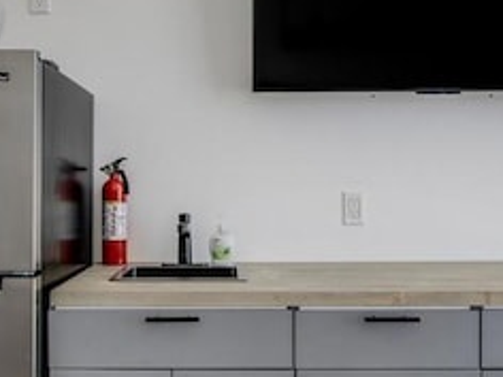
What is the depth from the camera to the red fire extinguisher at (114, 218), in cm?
220.7
